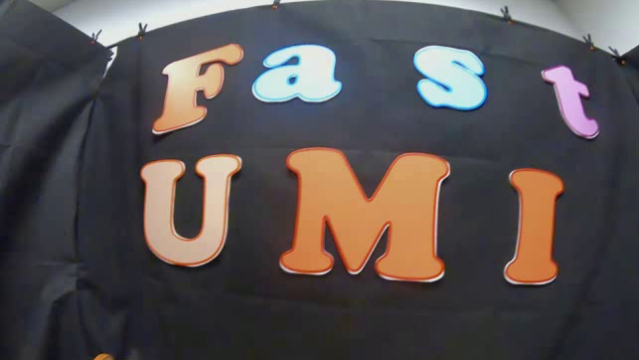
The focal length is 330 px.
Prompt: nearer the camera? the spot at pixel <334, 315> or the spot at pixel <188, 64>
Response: the spot at pixel <334, 315>

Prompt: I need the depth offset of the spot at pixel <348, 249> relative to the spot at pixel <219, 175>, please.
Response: -109 millimeters

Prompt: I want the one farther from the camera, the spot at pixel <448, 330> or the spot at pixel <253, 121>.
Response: the spot at pixel <253, 121>

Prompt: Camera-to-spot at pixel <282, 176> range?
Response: 773 millimeters

